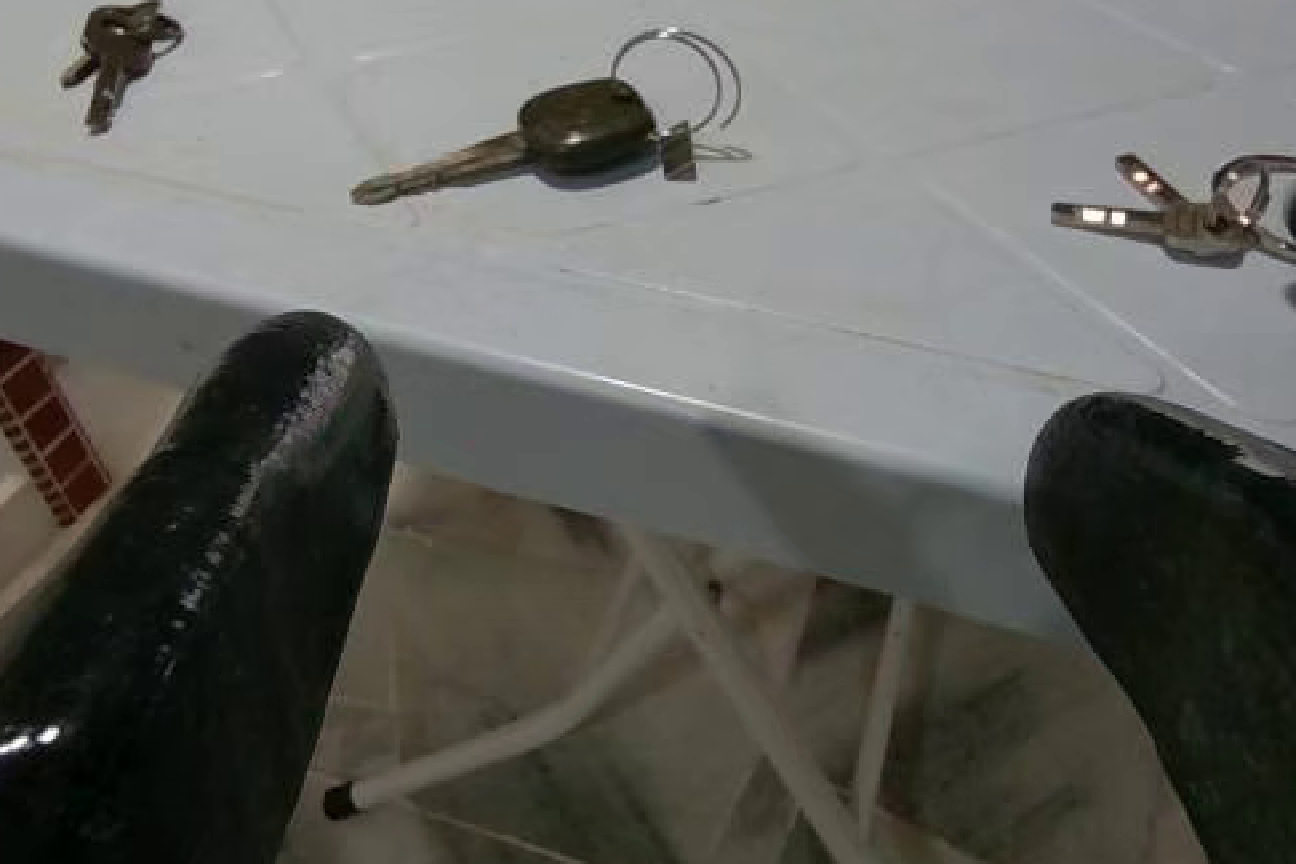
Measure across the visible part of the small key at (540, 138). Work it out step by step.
Real span ≈ 6.9 cm
Opposite edges: (385, 173), (650, 114)
Span in pixels = √((650 - 385)² + (173 - 114)²) = 271 px
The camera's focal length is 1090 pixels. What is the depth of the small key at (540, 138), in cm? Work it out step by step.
Depth = focal length × real span / span in pixels = 1090 × 6.9 / 271 = 27.8 cm
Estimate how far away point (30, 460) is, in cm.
105.7
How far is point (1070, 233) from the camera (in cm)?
24.8
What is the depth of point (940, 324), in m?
0.227
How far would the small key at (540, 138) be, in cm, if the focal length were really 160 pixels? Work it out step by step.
Depth = focal length × real span / span in pixels = 160 × 6.9 / 271 = 4.1 cm
